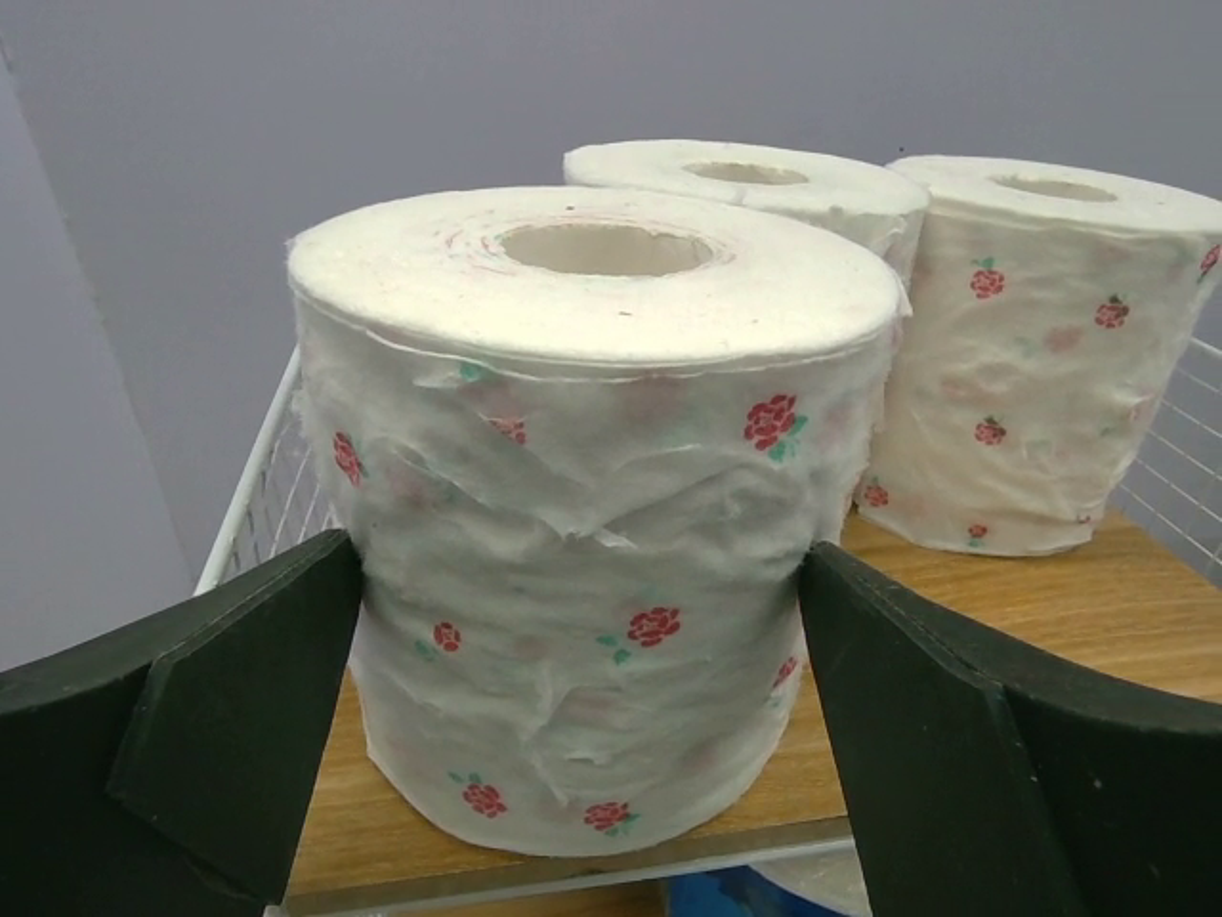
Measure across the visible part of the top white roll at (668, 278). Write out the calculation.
True size ≈ 10.2 cm
Opposite edges: (293, 278), (894, 278)
Size in the image = 894 - 293 = 601 px
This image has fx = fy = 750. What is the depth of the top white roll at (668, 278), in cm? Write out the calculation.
Distance = focal length · true size / size in the image = 750 · 10.2 / 601 = 12.7 cm
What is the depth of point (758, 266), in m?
0.13
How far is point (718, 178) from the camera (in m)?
0.23
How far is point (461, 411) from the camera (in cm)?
10.3
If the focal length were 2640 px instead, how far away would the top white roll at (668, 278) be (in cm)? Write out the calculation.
Distance = focal length · true size / size in the image = 2640 · 10.2 / 601 = 44.8 cm
